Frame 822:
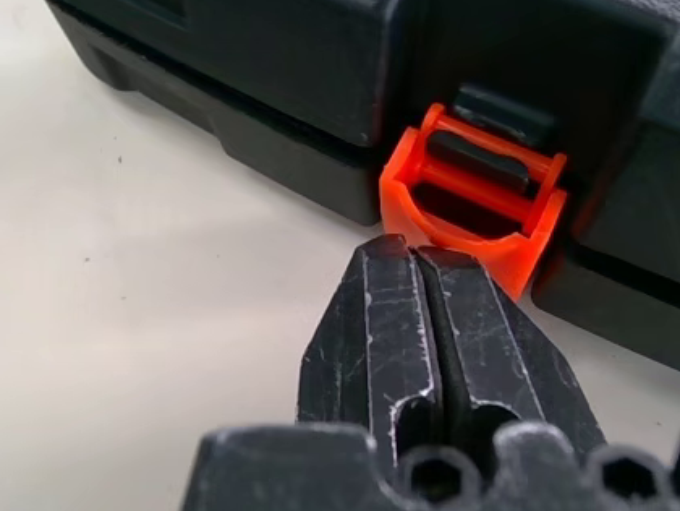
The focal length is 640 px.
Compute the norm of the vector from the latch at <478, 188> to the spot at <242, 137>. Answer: Just about 55 millimetres.
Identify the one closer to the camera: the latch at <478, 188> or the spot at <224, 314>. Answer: The latch at <478, 188> is in front.
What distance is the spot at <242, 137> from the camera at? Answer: The spot at <242, 137> sits about 134 millimetres away.
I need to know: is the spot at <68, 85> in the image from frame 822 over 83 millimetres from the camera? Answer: yes
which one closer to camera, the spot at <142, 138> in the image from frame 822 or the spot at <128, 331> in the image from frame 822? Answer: It looks like the spot at <128, 331> in the image from frame 822 is nearer.
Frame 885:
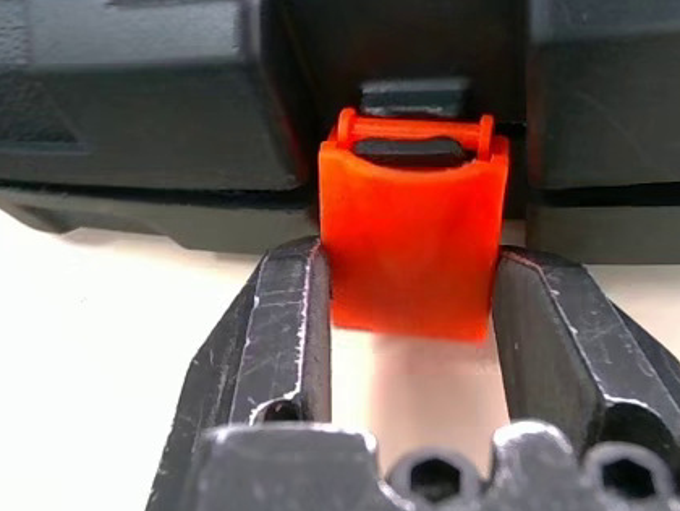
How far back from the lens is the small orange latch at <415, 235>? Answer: The depth is 94 millimetres.
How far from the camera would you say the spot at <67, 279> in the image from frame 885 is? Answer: Close to 154 millimetres.
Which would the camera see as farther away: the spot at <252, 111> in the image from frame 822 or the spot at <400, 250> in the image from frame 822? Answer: Probably the spot at <252, 111> in the image from frame 822.
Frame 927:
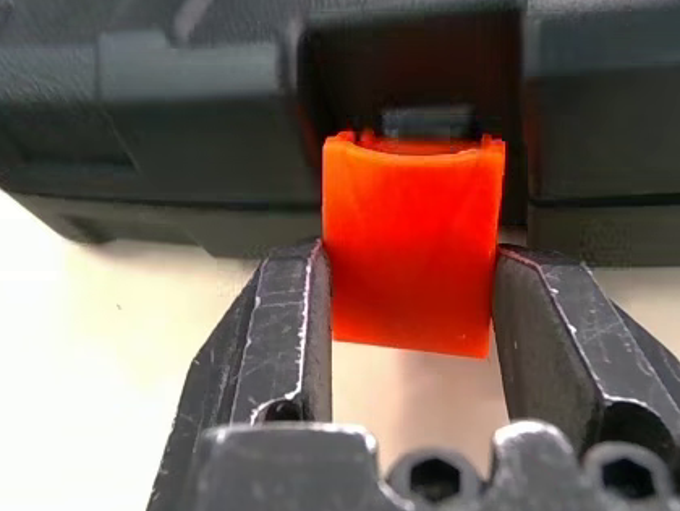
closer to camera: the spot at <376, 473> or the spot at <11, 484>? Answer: That's the spot at <376, 473>.
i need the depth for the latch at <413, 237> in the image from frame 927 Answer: It's 98 millimetres away.
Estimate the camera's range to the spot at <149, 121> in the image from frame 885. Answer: Looks like 97 millimetres.
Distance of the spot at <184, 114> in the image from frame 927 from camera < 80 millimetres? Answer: no
